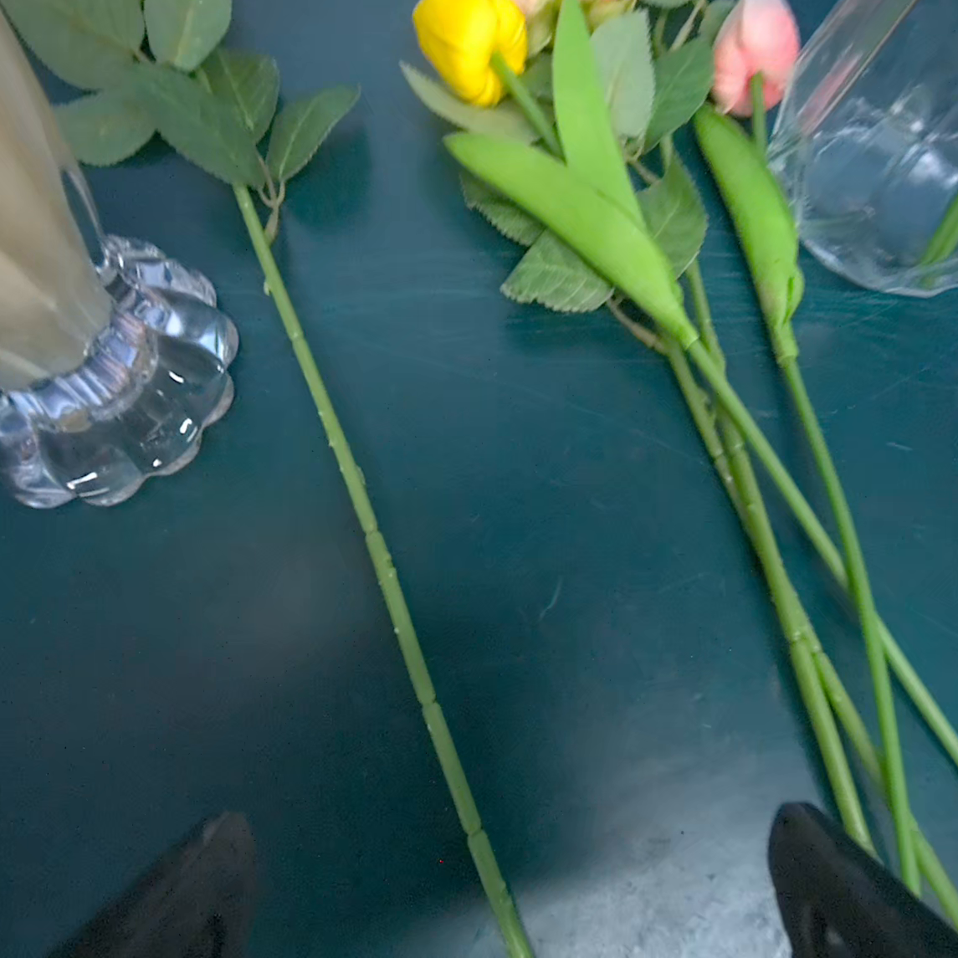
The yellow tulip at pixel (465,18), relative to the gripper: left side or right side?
left

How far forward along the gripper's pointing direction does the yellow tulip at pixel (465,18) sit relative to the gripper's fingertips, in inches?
6.9

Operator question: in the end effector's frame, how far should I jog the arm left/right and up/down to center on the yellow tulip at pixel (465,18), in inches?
left by 0.6, up by 5.3

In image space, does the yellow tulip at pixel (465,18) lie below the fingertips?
no

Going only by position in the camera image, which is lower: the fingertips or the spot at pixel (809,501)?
the fingertips

